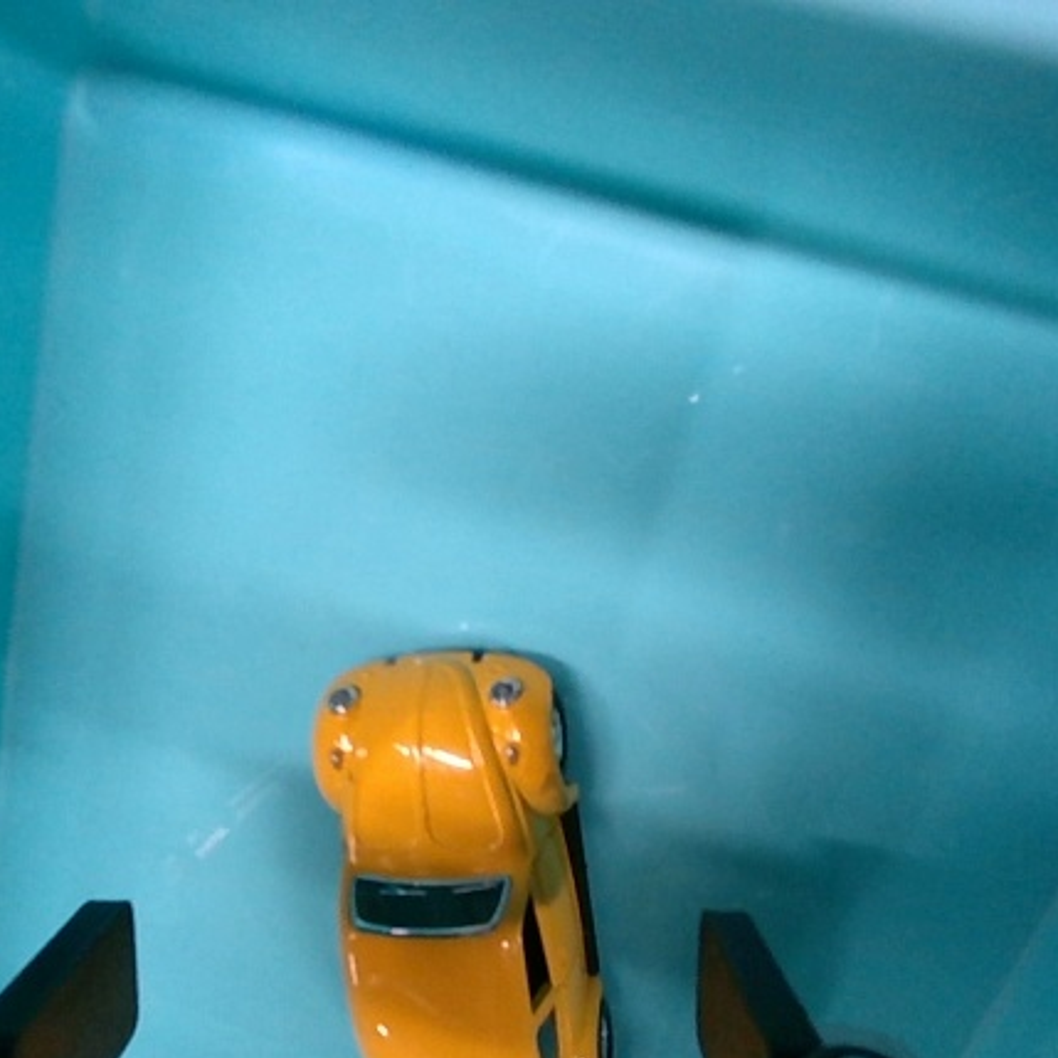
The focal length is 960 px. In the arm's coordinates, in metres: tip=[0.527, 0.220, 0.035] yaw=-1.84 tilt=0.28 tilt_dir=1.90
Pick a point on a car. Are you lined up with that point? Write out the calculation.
Car: at (457, 891)
Where the gripper would land: (422, 955)
Error right in the picture ≈ 0.006 m
Error up in the picture ≈ 0.010 m
Picture right, in the arm's axes = (cos(yaw), sin(yaw)) = (cos(-1.84), sin(-1.84)) = (-0.266, -0.964)
Picture up, in the arm's axes = (-sin(yaw), cos(yaw)) = (0.964, -0.266)
Move = error right × picture right + error up × picture up = 0.006 × (-0.266, -0.964) + 0.010 × (0.964, -0.266) = (0.008, -0.008) m
New position = tip + move = (0.527, 0.220) + (0.008, -0.008) = (0.535, 0.212) m
Length of the move = √(0.008² + (-0.008)²) = 0.011 m
Lined up (within 0.02 m)? 0.011 < 0.02, so yes
